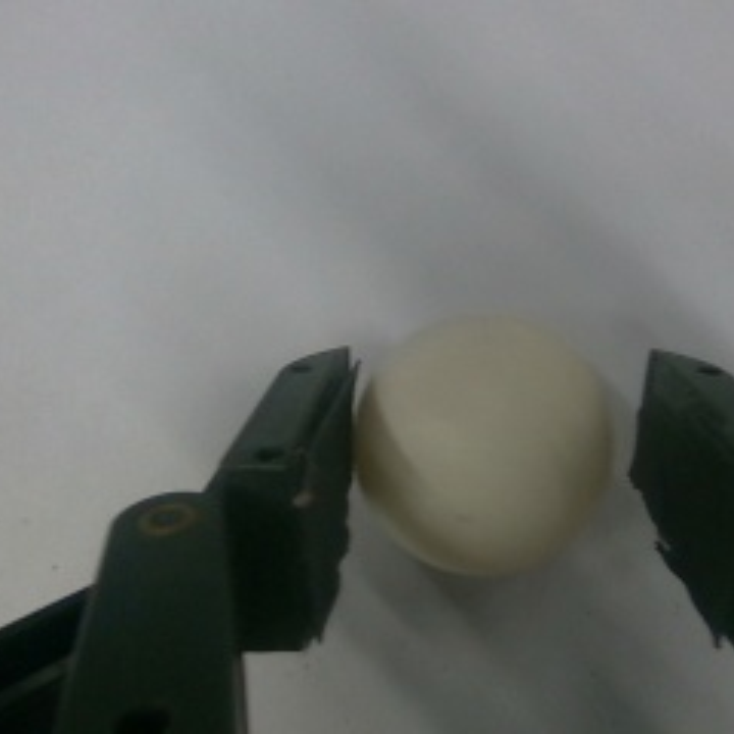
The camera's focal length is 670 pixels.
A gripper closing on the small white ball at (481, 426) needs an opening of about 3.1 cm.
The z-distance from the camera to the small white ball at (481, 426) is 7.6 cm.
